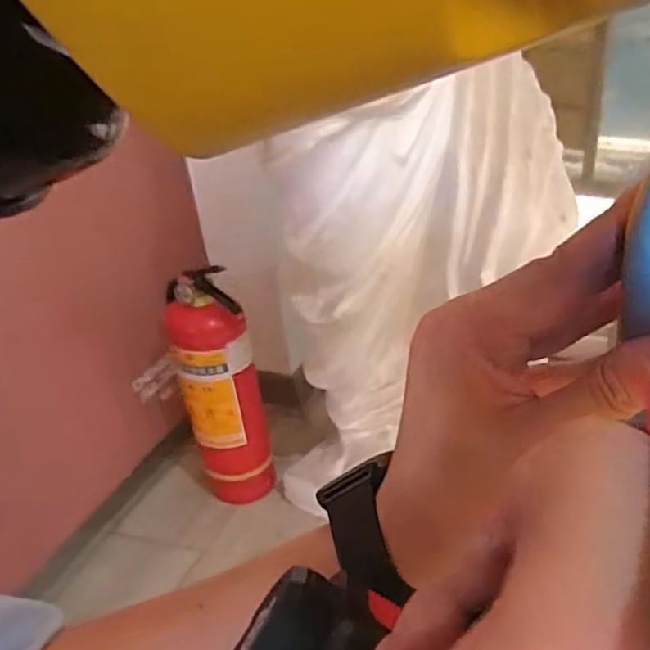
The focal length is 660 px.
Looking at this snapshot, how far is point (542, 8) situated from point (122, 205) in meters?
1.068

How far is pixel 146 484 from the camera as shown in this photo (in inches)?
55.74

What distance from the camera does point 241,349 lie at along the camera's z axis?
44.64 inches

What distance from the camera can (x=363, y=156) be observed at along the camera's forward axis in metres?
0.879

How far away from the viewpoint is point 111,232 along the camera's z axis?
1103 mm

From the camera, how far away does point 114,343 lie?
1204mm

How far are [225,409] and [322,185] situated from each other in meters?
0.448

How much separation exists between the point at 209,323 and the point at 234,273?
0.305ft

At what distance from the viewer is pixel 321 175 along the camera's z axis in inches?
35.49

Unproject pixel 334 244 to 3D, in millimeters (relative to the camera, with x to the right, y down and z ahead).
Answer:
(18, -99, 914)

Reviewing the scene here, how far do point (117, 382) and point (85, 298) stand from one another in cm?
17.7

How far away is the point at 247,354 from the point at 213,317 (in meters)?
0.080

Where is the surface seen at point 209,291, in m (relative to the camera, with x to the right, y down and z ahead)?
(-0.172, -0.041, 1.113)

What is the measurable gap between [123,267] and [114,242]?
4.9 cm

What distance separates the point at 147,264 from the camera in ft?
3.903

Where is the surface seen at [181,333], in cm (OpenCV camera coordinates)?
(-22.3, 2.5, 113.7)

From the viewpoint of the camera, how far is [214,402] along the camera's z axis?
3.797 feet

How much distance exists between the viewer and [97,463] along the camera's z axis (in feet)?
4.077
